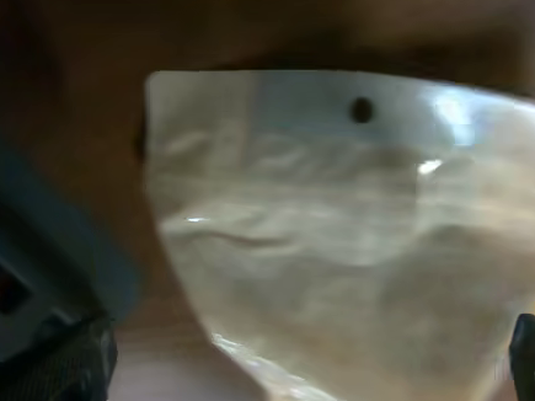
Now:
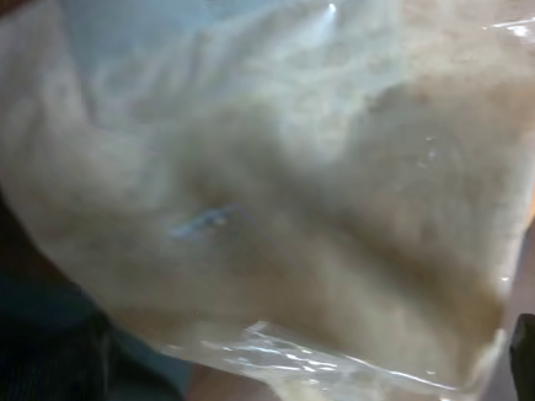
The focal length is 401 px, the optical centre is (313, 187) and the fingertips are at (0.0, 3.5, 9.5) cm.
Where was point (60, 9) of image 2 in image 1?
[254, 85]
